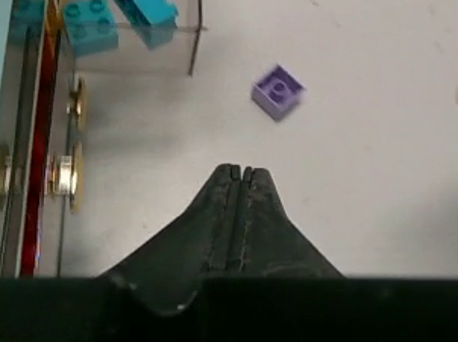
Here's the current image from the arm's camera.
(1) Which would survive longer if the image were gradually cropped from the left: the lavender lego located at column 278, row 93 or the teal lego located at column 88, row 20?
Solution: The lavender lego.
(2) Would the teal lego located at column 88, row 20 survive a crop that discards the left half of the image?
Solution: No.
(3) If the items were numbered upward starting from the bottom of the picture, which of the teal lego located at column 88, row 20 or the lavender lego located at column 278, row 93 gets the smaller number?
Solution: The lavender lego.
